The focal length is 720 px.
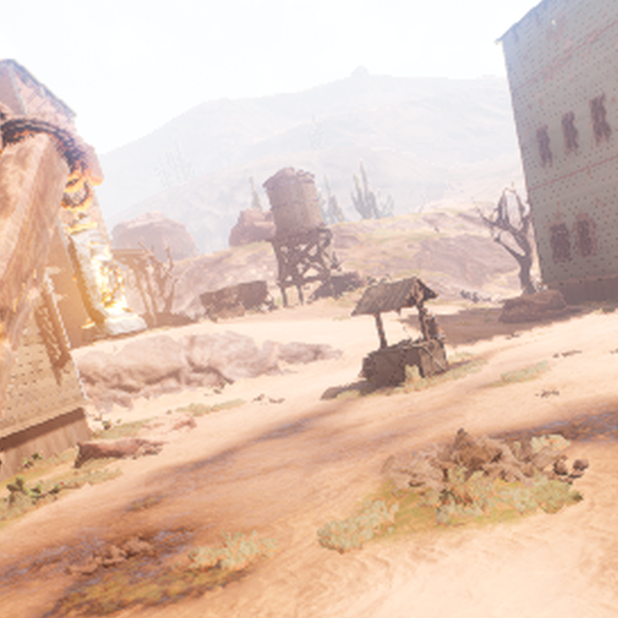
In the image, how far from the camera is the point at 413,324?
28.7 metres

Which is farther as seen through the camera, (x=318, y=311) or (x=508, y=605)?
(x=318, y=311)

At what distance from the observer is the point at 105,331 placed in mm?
2877

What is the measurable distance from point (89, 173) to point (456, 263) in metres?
49.8

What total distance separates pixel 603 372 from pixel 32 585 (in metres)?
9.32

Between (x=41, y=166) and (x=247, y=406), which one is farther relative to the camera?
(x=247, y=406)

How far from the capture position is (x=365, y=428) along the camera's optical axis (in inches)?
497

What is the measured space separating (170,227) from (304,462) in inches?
2418

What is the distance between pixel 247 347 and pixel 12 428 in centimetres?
1059

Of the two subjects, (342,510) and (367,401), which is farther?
(367,401)

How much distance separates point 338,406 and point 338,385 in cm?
355

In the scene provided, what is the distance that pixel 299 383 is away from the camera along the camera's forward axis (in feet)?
73.3

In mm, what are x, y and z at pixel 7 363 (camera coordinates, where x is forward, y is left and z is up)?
(1885, 696, -148)

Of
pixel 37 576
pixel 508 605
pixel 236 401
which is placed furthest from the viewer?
pixel 236 401

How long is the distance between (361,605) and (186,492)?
6.10m

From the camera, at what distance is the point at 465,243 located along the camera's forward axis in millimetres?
54251

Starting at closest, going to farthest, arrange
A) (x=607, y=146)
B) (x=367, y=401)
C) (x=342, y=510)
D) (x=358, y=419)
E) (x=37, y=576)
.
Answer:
(x=342, y=510)
(x=37, y=576)
(x=358, y=419)
(x=367, y=401)
(x=607, y=146)

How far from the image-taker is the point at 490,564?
540cm

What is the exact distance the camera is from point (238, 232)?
64.5m

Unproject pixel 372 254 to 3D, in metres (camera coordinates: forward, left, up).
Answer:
(52.67, -4.77, 3.56)

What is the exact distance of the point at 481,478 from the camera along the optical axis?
282 inches

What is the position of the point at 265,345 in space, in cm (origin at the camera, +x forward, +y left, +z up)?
(2658, 136, -142)

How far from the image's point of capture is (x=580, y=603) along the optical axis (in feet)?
14.5
